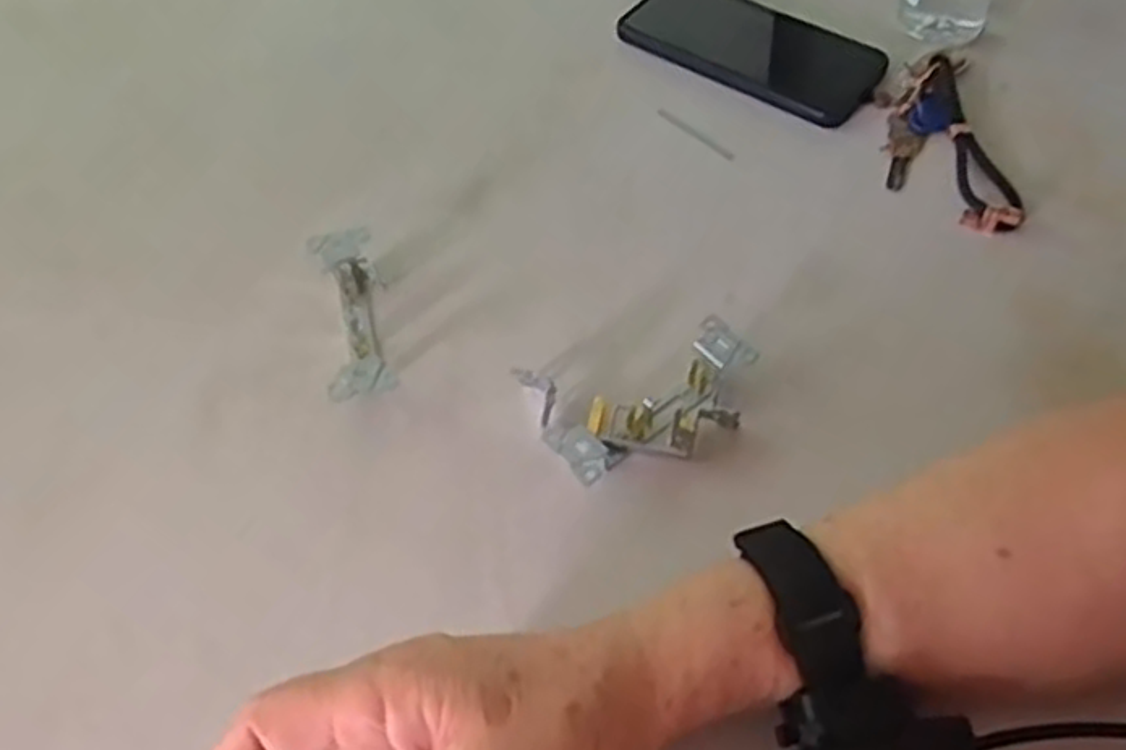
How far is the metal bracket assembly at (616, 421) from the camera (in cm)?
45.0
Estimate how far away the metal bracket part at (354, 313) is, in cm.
48.6
